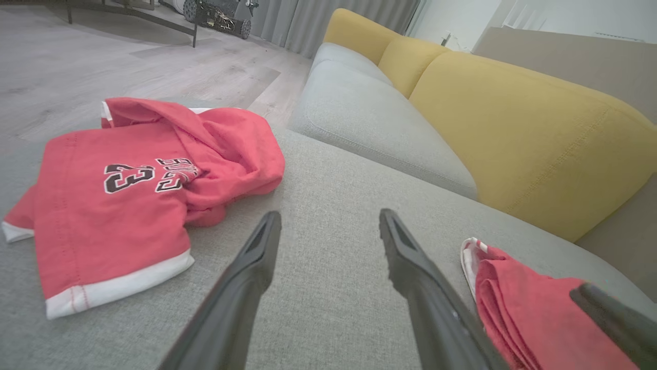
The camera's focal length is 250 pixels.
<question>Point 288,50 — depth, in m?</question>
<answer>approximately 3.295 m</answer>
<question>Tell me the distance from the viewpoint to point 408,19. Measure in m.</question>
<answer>approximately 3.098 m</answer>
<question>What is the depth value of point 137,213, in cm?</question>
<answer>approximately 16.2 cm</answer>
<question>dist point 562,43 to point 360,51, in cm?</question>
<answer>approximately 187.6 cm</answer>
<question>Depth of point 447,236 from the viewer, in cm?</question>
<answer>approximately 32.4 cm</answer>
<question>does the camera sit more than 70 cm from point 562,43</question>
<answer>yes</answer>
